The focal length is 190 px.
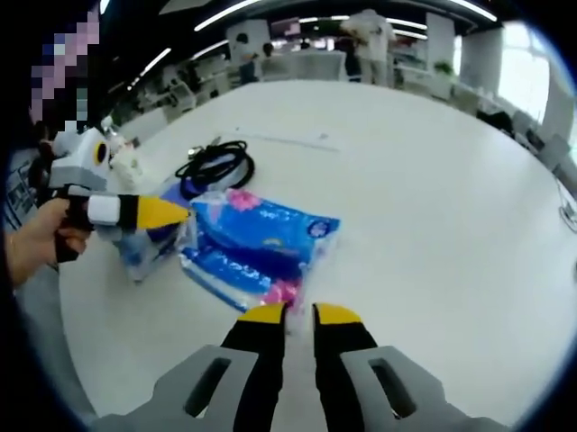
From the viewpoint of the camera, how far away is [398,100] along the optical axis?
0.449m

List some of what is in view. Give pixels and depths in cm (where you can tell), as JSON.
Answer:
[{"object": "long thin white strip", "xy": [288, 139], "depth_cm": 30.1}, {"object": "white table", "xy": [424, 180], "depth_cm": 20.9}, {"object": "coiled black cable", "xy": [215, 165]}, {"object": "blue disc", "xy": [144, 247], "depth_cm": 17.3}]

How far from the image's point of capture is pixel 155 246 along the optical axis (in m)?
0.177

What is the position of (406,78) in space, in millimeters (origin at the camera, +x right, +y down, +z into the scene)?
(1406, -1835, 1672)

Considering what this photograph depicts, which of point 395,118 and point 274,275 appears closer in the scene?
point 274,275

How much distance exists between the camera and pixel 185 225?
6.47 inches

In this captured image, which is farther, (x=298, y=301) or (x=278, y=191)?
(x=278, y=191)

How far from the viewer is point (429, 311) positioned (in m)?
0.114

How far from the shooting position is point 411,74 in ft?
5.153

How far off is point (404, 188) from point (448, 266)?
0.108m

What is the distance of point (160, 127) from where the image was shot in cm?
145.5

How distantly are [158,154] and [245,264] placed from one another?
0.447m

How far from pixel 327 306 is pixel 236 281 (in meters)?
0.084

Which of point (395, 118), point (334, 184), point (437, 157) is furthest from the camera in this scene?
point (395, 118)

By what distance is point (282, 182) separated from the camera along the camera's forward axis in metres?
0.230

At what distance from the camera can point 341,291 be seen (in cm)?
14.0

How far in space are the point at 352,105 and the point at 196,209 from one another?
0.434 m

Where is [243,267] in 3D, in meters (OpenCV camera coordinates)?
(-0.046, 0.041, 0.155)
